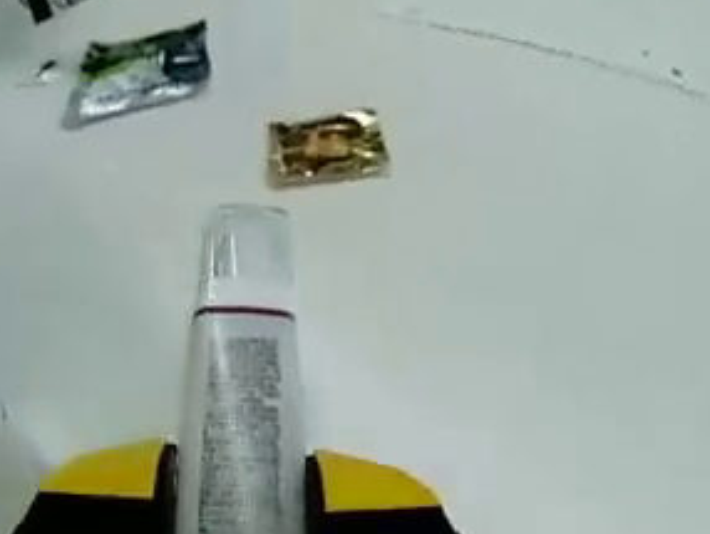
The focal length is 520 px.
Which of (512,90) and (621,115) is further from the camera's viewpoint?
(512,90)

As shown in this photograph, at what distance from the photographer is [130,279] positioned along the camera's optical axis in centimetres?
22.5

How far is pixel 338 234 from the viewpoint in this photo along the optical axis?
0.786ft

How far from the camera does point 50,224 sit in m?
0.256

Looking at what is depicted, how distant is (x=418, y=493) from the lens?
0.096 meters

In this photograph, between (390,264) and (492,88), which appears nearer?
(390,264)

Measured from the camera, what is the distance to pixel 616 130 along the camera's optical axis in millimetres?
286

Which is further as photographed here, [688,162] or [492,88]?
[492,88]

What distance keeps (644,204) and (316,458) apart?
0.217 meters

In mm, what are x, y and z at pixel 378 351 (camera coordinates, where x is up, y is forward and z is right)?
(-32, 196, 9)

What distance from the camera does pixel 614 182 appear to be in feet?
0.833

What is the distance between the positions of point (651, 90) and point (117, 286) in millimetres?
363

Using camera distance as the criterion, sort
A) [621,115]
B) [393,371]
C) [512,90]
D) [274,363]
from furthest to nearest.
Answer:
[512,90] > [621,115] > [393,371] > [274,363]

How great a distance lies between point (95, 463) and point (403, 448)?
0.343ft

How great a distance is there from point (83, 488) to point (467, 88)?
1.033 feet

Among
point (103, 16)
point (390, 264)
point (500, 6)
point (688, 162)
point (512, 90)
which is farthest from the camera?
point (103, 16)

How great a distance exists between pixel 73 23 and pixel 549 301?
0.602 meters

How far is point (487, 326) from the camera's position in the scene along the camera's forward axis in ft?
0.658

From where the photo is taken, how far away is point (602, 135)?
0.283 m

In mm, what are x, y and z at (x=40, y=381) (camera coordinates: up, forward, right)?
(-51, 186, -127)

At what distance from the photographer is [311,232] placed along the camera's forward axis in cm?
24.1

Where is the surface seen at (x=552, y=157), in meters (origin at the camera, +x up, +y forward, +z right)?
(0.056, 0.271, 0.110)

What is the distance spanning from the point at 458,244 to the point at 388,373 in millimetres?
72
